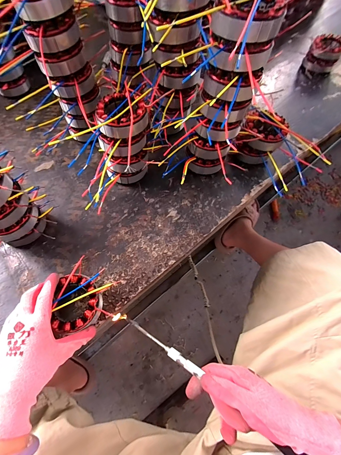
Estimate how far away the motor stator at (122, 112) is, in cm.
38.1
